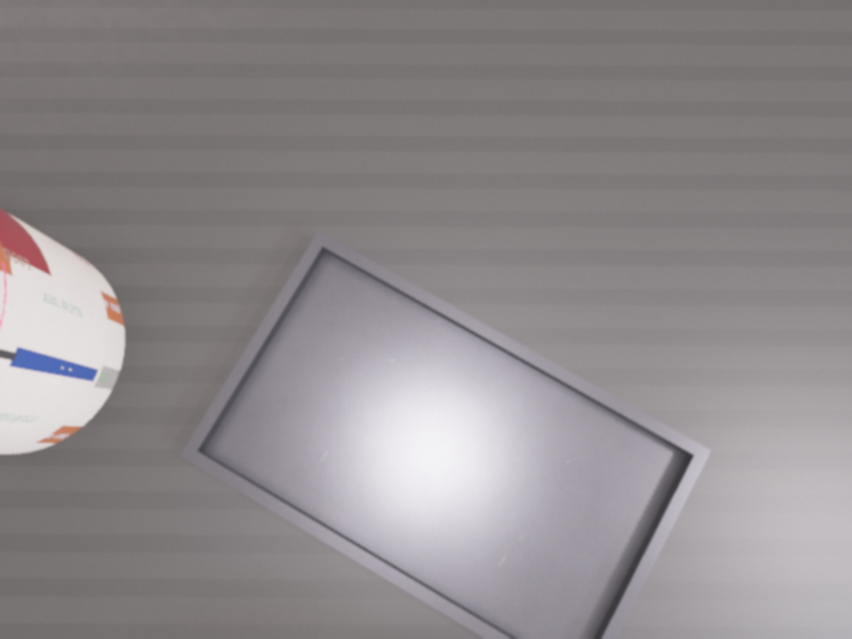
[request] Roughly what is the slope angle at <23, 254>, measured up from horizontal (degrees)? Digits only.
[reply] 89
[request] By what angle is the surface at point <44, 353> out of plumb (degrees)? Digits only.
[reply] 1
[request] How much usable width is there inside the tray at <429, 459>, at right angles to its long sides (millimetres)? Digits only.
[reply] 81
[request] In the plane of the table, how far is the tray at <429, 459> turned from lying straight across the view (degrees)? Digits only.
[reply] 30
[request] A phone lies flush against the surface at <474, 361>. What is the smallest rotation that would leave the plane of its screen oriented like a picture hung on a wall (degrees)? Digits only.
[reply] 90
